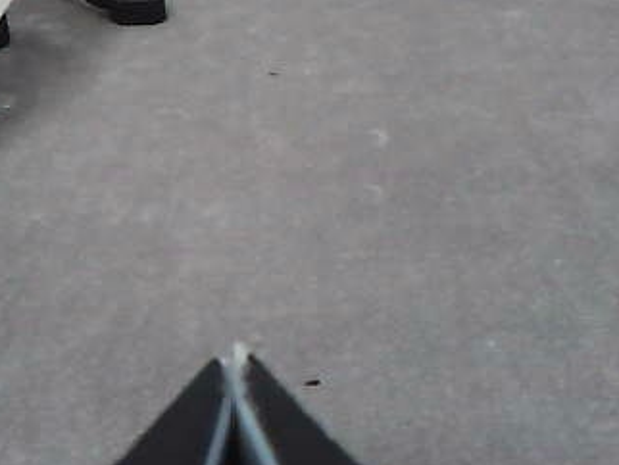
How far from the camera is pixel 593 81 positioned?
0.491 m

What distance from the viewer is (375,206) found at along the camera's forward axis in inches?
15.01

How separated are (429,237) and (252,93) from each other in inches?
6.04

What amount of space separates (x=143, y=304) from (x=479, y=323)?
0.406ft

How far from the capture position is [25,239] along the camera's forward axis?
1.156ft

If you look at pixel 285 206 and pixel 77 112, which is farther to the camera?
pixel 77 112

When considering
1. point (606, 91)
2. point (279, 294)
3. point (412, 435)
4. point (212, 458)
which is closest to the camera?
point (212, 458)

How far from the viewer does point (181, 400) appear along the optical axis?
112 mm

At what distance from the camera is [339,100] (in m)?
0.465

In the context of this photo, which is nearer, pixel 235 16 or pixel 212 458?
pixel 212 458

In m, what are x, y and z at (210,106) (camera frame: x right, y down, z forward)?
(-0.052, -0.067, 0.455)

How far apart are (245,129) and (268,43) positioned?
0.360 feet

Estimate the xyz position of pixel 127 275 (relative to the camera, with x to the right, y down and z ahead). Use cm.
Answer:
(-7.1, 1.7, 33.5)

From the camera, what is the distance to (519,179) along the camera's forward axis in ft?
1.322

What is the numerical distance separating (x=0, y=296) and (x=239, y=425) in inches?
9.37

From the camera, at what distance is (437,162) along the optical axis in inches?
16.30

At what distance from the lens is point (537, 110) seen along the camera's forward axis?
18.11 inches

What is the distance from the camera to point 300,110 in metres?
0.454

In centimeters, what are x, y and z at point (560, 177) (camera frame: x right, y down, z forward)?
(11.4, -2.5, 40.6)

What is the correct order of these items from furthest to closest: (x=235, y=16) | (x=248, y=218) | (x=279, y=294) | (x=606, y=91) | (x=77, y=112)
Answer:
(x=235, y=16), (x=606, y=91), (x=77, y=112), (x=248, y=218), (x=279, y=294)

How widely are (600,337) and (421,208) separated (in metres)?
0.095

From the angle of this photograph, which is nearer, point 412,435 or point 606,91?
point 412,435

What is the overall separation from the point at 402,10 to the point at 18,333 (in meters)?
0.365
